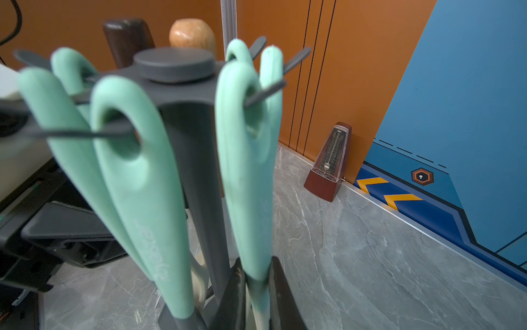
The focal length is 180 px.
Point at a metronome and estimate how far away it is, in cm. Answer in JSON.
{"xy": [324, 179], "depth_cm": 52.0}
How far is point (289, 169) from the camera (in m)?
0.640
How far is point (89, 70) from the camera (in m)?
0.073
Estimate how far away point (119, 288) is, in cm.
36.5
